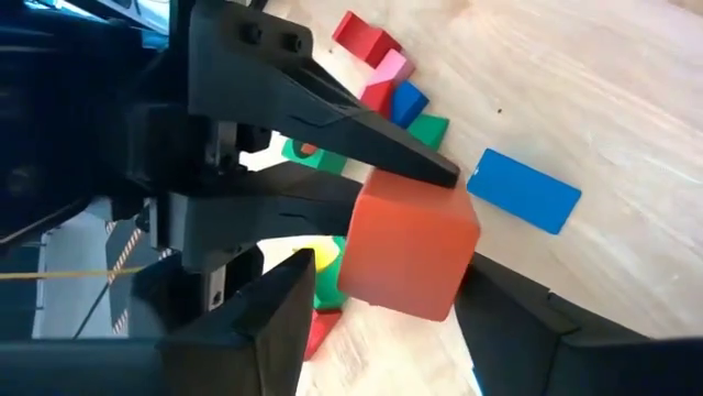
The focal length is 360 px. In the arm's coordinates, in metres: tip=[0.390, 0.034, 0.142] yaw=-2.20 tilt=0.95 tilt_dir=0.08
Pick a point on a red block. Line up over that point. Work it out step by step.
Red block: at (377, 95)
Going straight down, the gripper lands at: (387, 263)
Gap right in the picture ≈ -0.091 m
Gap up in the picture ≈ 0.163 m
Picture right, in the arm's axes = (cos(yaw), sin(yaw)) = (cos(-2.20), sin(-2.20)) = (-0.589, -0.808)
Picture up, in the arm's axes = (-sin(yaw), cos(yaw)) = (0.808, -0.589)
Move = gap right × picture right + gap up × picture up = -0.091 × (-0.589, -0.808) + 0.163 × (0.808, -0.589) = (0.185, -0.022) m
Target = tip + move = (0.390, 0.034) + (0.185, -0.022) = (0.575, 0.012) m
Length of the move = √(0.185² + (-0.022)²) = 0.186 m
Lined up before the move (within 0.02 m)? 0.186 ≥ 0.02, so no
